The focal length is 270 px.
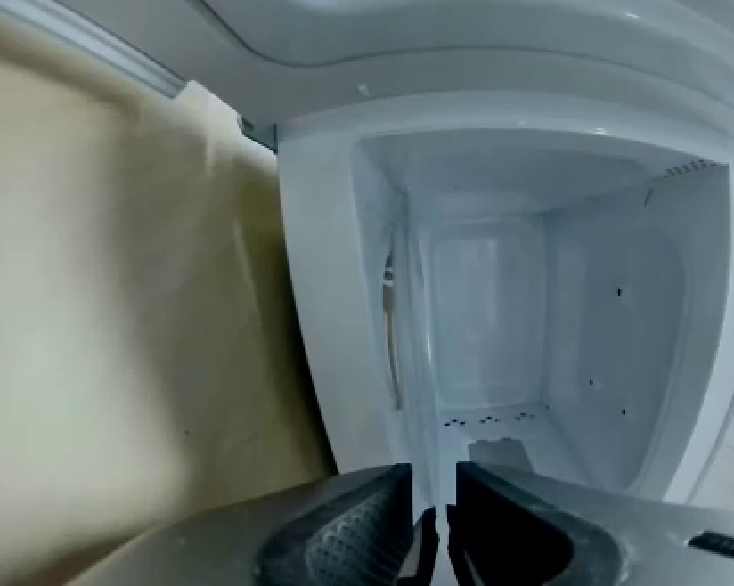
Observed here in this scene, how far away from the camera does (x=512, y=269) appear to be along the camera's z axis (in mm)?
308

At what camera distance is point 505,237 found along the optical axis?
0.998ft

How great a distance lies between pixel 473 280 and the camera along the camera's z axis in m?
0.324

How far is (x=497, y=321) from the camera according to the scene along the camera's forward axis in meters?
0.322

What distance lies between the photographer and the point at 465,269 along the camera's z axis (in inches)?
12.76

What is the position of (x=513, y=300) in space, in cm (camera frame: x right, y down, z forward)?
(18.8, 0.5, 31.3)

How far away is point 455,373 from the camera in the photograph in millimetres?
351

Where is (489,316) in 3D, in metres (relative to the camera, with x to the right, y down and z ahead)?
(0.157, 0.028, 0.324)

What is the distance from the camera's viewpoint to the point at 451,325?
0.340 meters

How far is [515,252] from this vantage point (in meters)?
0.303
